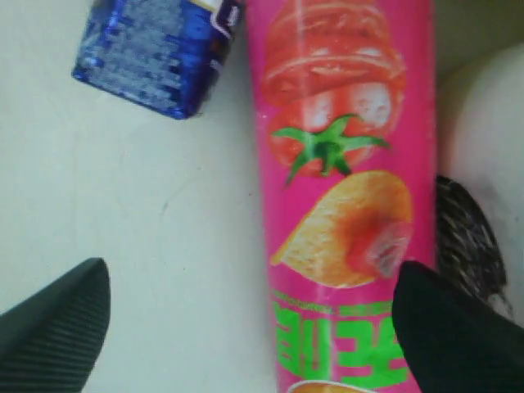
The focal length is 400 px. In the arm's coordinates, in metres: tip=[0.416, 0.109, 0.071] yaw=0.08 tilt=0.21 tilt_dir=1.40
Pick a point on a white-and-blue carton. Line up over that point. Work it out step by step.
White-and-blue carton: pixel (156, 49)
Where the gripper would land: (248, 219)
Offset right in the picture ≈ -0.034 m
Offset up in the picture ≈ 0.072 m
Picture right, in the arm's axes = (cos(yaw), sin(yaw)) = (cos(0.08), sin(0.08)) = (0.997, 0.080)
Picture up, in the arm's axes = (-sin(yaw), cos(yaw)) = (-0.080, 0.997)
Move = offset right × picture right + offset up × picture up = -0.034 × (0.997, 0.080) + 0.072 × (-0.080, 0.997) = (-0.040, 0.069) m
Goal = tip + move = (0.416, 0.109) + (-0.040, 0.069) = (0.376, 0.178) m
Distance to move = √((-0.040)² + 0.069²) = 0.080 m
Already lined up (within 0.02 m)? 0.080 ≥ 0.02, so no
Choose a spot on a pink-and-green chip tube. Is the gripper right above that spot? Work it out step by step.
Pink-and-green chip tube: pixel (344, 164)
Where the gripper would land: (248, 219)
Offset right in the picture ≈ 0.028 m
Offset up in the picture ≈ 0.035 m
Picture right, in the arm's axes = (cos(yaw), sin(yaw)) = (cos(0.08), sin(0.08)) = (0.997, 0.080)
Picture up, in the arm's axes = (-sin(yaw), cos(yaw)) = (-0.080, 0.997)
Move = offset right × picture right + offset up × picture up = 0.028 × (0.997, 0.080) + 0.035 × (-0.080, 0.997) = (0.025, 0.037) m
Goal = tip + move = (0.416, 0.109) + (0.025, 0.037) = (0.441, 0.146) m
Distance to move = √(0.025² + 0.037²) = 0.045 m
Lined up (within 0.02 m)? 0.045 ≥ 0.02, so no
